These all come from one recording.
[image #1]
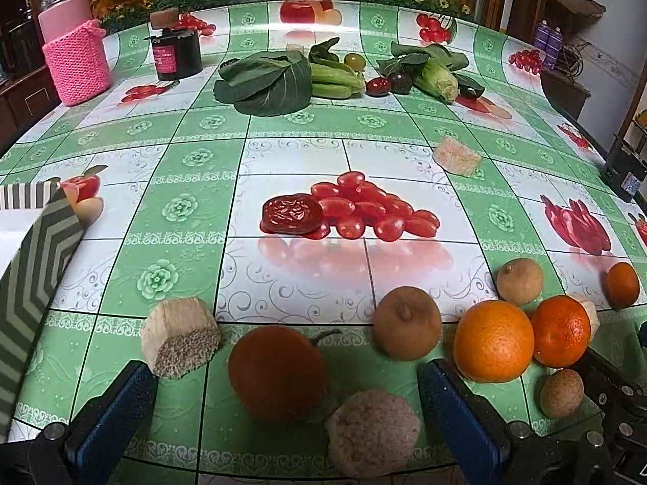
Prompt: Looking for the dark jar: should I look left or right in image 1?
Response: Left

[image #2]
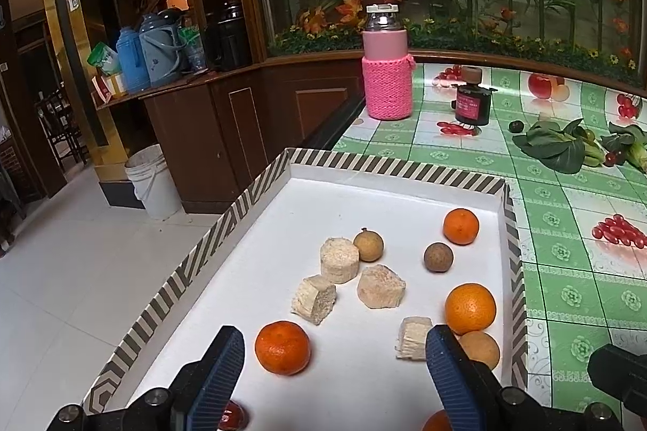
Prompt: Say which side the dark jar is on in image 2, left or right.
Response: Right

